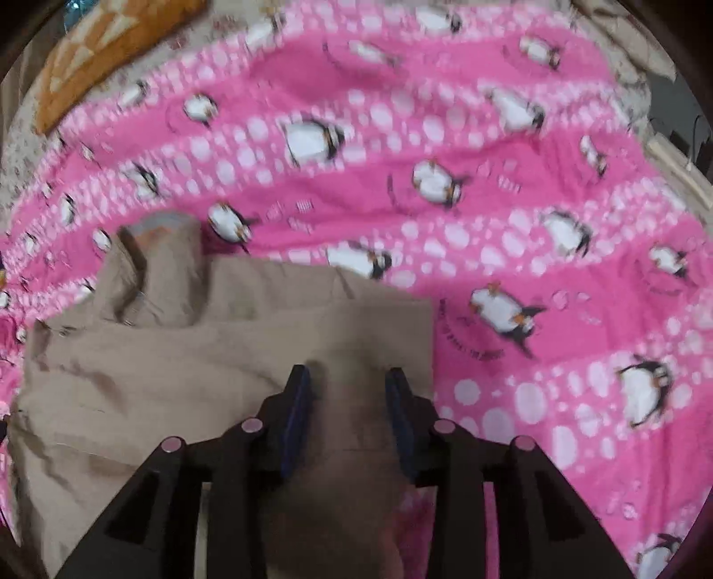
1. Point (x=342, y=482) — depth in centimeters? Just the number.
9.0
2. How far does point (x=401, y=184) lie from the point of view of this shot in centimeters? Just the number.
20.9
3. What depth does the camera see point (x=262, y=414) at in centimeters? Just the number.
8.6
